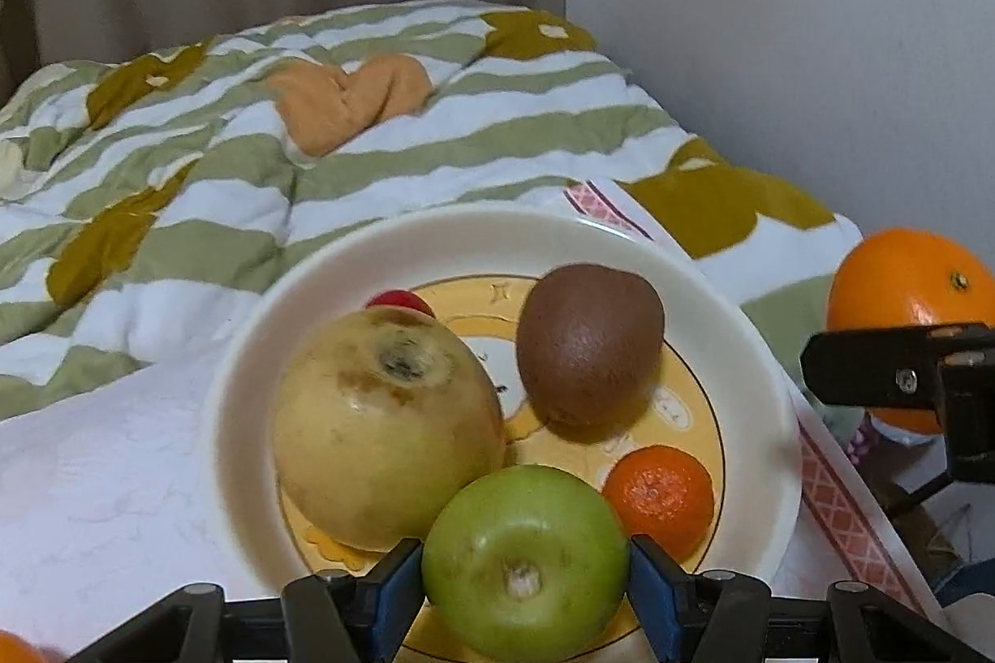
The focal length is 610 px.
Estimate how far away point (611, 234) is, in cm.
24.3
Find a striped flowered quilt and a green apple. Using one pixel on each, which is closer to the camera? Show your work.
Striped flowered quilt: pixel (105, 230), depth ~ 50.3 cm
Green apple: pixel (525, 563), depth ~ 13.1 cm
Depths: 13.1 < 50.3
Closer to the camera: green apple
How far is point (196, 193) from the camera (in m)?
0.505
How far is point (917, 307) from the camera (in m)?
0.121
